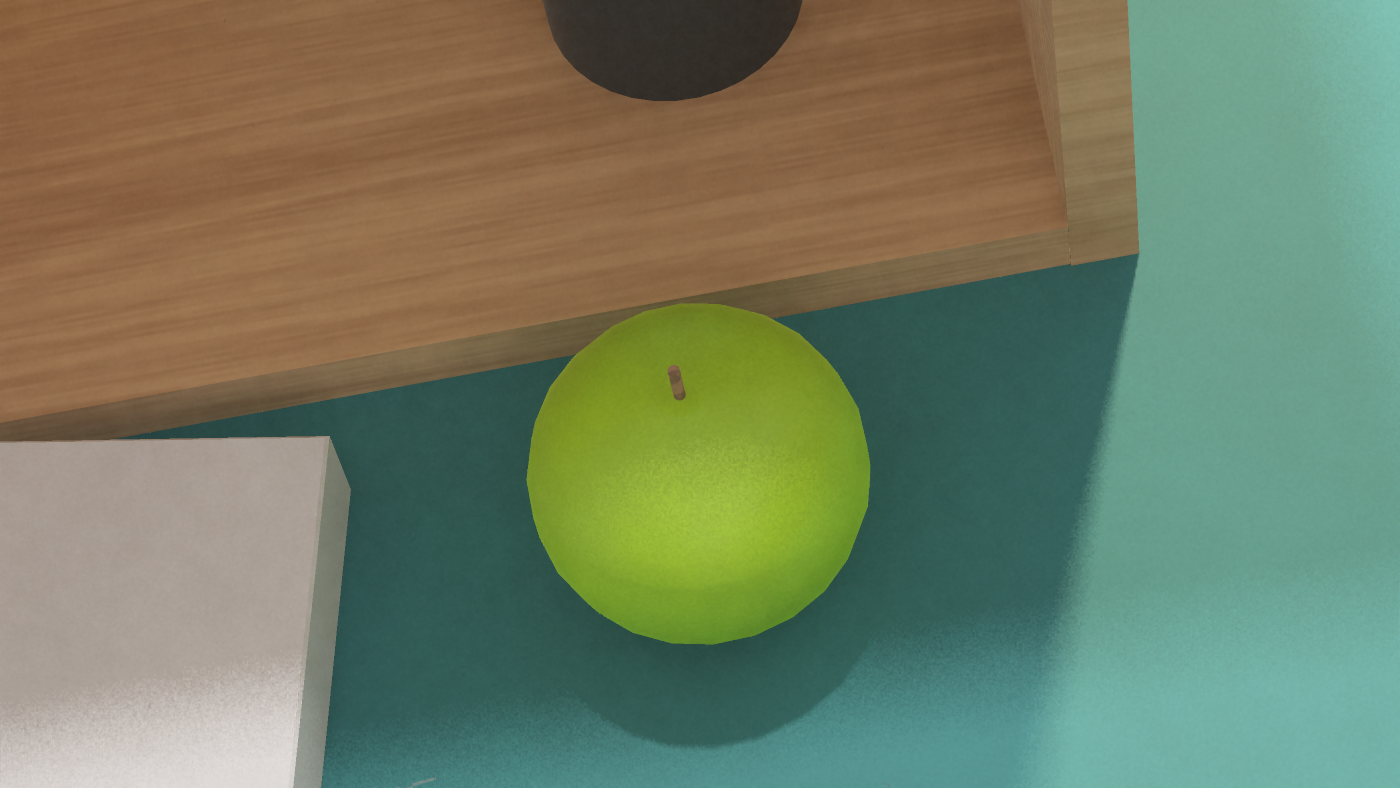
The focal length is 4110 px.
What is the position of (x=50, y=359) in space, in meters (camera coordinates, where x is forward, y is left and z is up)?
(0.919, 0.145, 0.008)

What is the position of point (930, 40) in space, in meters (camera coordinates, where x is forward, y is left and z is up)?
(0.934, -0.052, 0.080)

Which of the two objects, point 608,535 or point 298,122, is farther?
point 298,122

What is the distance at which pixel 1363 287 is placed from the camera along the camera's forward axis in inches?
35.67

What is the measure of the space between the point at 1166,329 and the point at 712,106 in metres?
0.12

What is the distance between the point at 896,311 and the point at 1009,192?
0.120ft

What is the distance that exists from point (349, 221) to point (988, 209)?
144 mm

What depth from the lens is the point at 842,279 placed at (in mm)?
910

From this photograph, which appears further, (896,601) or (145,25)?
(145,25)

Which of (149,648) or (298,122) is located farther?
(298,122)

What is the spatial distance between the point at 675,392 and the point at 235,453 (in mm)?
112

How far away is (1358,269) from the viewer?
0.91 meters

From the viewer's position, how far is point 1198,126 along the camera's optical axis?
932 mm

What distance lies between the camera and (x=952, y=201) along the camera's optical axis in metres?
0.91

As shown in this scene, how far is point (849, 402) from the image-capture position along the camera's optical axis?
855 mm

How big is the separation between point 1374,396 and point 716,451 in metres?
0.16

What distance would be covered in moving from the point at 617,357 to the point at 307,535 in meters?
0.08

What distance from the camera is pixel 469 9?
0.95m

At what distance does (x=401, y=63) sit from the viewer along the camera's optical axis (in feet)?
3.11

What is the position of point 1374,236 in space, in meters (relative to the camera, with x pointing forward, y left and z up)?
(0.912, -0.150, 0.035)

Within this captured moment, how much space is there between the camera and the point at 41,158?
946mm
